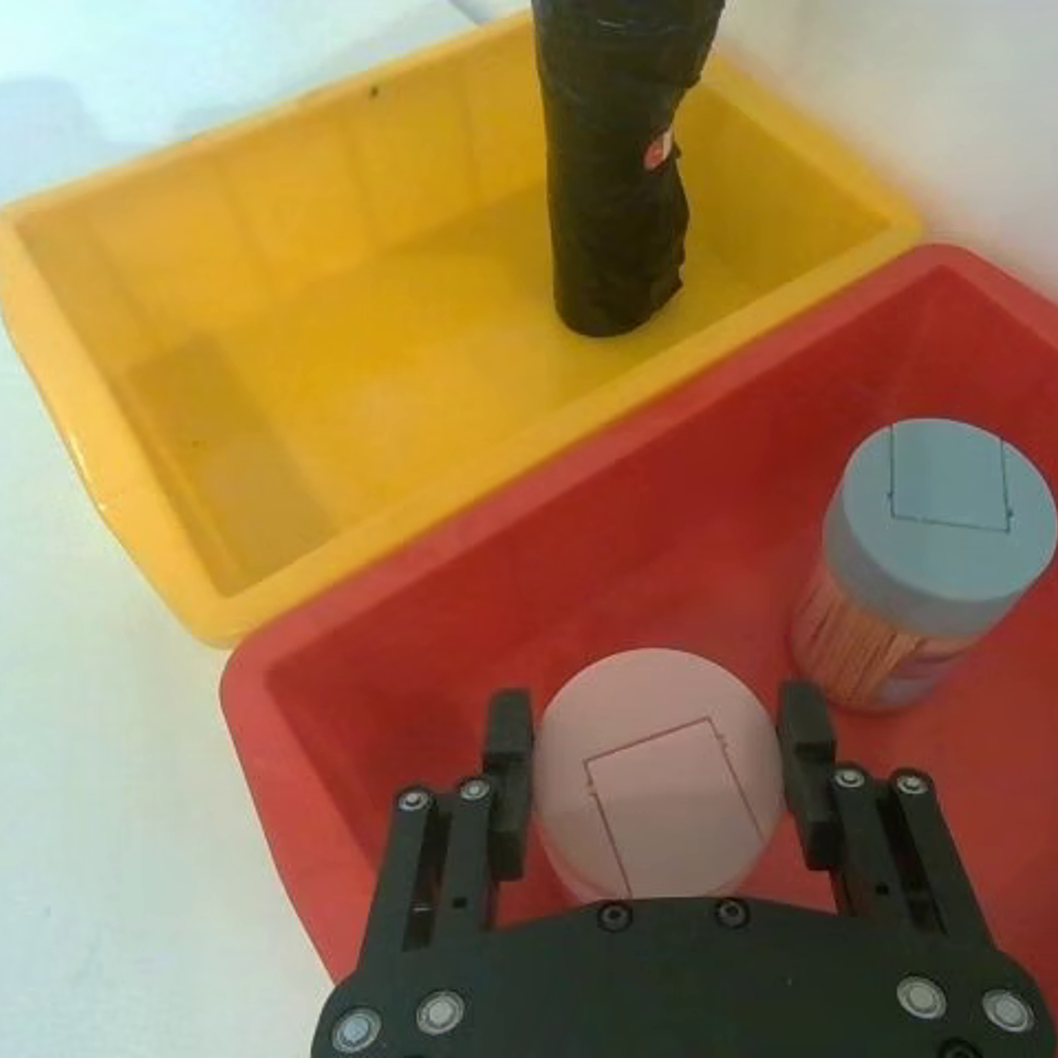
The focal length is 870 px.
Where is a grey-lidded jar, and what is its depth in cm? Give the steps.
Pixel: (940, 534)
Edge pixels: (838, 490), (981, 633)
Size in the image = sqrt((981 - 838)**2 + (633 - 490)**2) = 202 px
Real size ~ 4.8 cm
Depth = focal length * real size / size in the image = 870 * 4.8 / 202 = 20.7 cm
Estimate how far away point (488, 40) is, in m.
0.322
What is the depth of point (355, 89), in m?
0.305
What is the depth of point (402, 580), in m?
0.206
